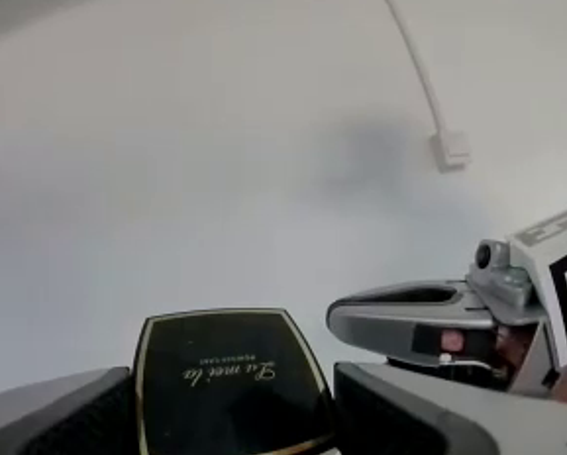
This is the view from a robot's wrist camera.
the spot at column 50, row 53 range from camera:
26 inches
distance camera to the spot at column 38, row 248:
24 inches
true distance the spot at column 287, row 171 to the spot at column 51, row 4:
39 inches
